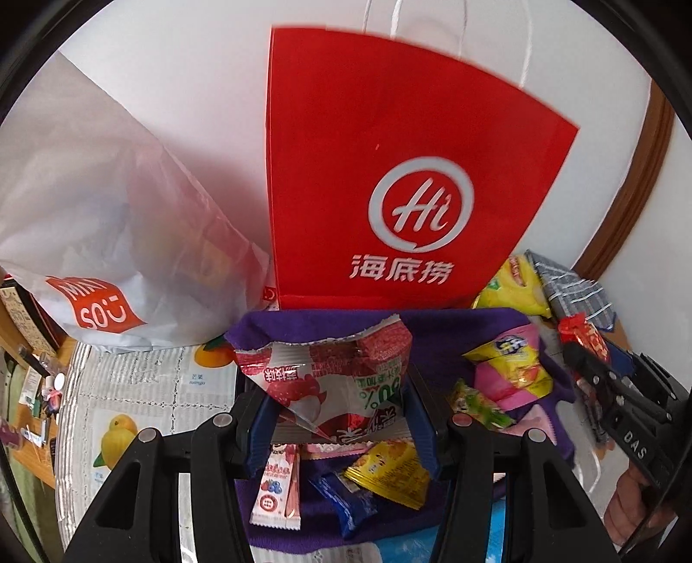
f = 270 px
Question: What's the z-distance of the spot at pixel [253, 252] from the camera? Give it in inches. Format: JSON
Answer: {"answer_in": 10.6}

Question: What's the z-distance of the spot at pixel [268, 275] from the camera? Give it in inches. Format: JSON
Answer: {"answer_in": 11.8}

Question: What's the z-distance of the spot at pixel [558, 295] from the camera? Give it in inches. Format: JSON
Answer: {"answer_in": 12.0}

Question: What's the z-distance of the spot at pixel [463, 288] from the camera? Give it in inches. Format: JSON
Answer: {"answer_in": 10.1}

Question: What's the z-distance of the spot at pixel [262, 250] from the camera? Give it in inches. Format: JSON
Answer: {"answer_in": 12.0}

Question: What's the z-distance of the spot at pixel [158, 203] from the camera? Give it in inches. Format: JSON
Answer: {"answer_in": 5.5}

